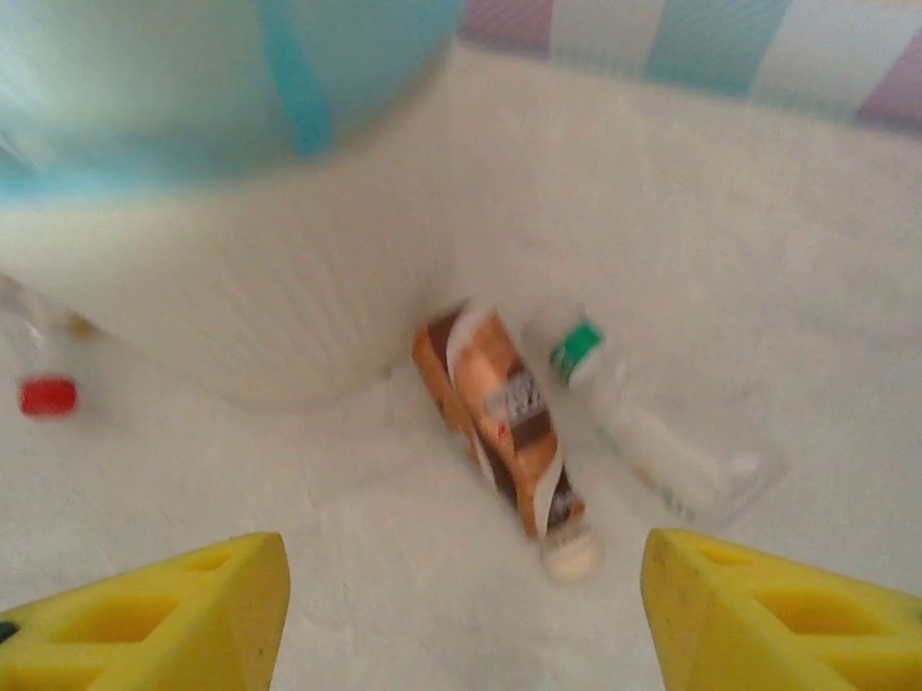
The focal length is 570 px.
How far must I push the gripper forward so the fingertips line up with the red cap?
around 229 mm
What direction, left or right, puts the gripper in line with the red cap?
left
